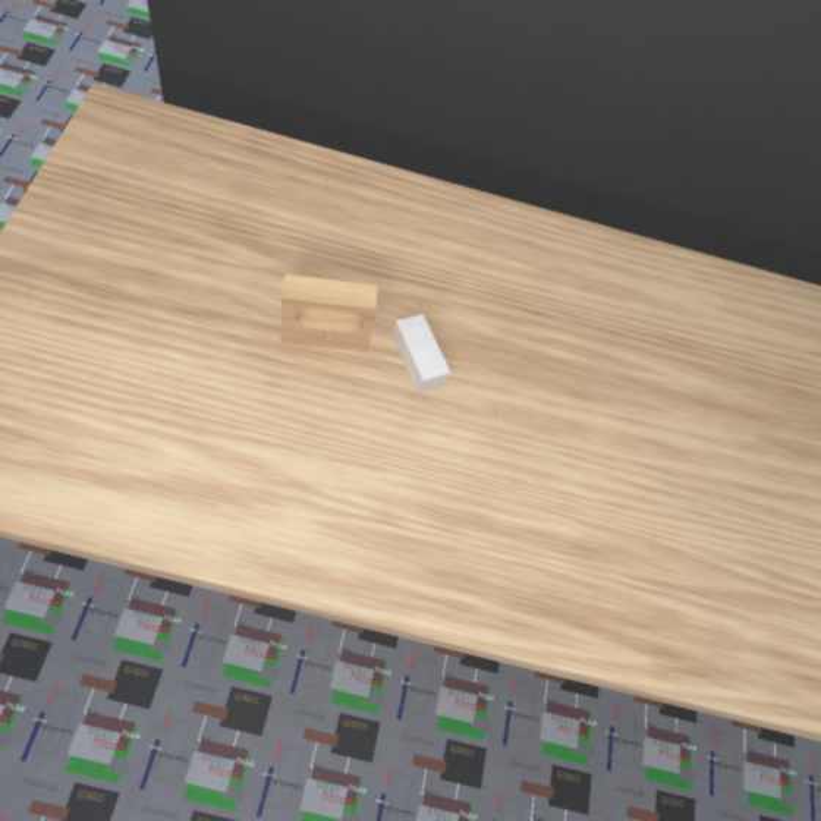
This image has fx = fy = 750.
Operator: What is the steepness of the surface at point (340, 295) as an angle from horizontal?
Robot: 0 deg
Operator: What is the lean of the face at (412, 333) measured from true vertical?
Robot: 89 deg
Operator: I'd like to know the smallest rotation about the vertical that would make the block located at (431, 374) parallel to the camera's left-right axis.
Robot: 67 deg
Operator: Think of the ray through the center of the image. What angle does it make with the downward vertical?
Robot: 28 deg
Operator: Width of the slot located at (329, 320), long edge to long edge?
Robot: 3.9cm
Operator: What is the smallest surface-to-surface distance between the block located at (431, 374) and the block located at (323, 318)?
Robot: 2.9cm
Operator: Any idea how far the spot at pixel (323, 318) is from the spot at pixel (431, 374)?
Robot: 13.9cm
